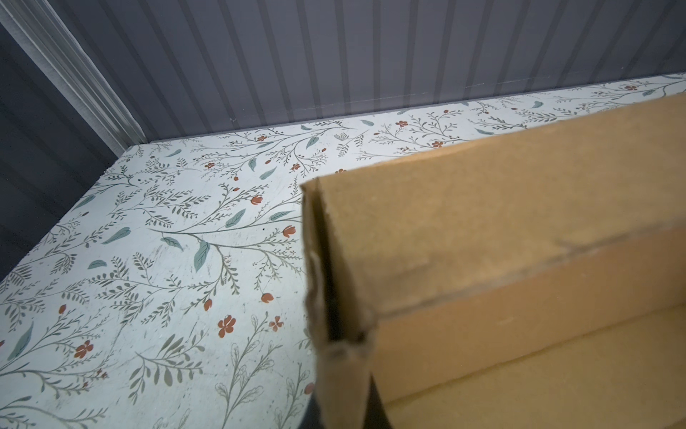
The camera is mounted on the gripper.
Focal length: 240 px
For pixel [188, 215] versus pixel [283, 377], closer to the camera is pixel [283, 377].
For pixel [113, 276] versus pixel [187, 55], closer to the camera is pixel [113, 276].
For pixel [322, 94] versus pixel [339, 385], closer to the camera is pixel [339, 385].
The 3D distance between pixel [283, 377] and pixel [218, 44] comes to 0.454m.
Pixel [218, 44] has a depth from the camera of 0.388m.
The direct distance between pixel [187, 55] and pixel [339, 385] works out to 0.509m.
